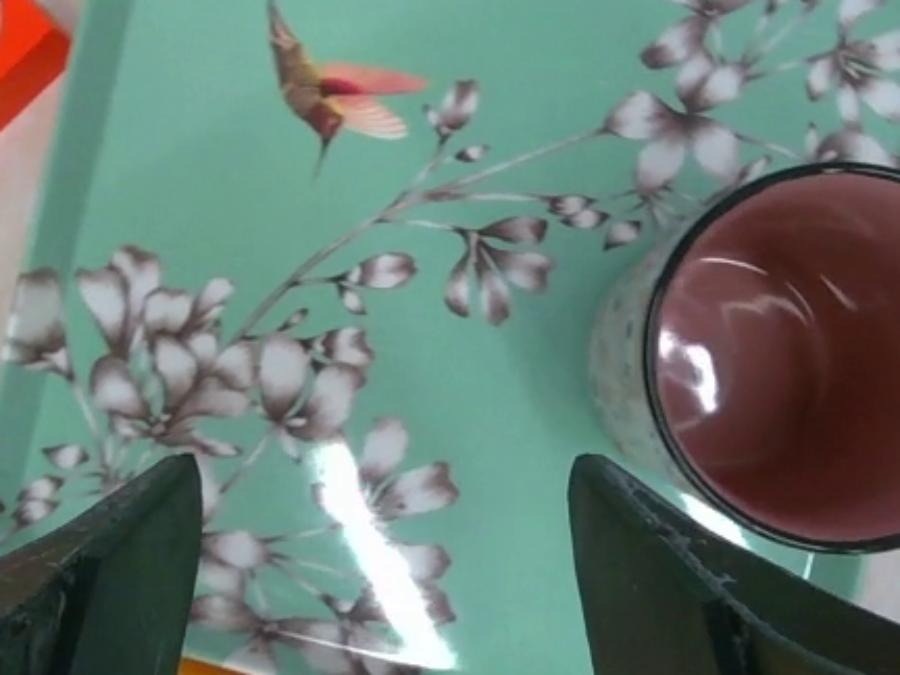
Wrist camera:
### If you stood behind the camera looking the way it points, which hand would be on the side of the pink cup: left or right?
Right.

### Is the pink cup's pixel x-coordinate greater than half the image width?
Yes.

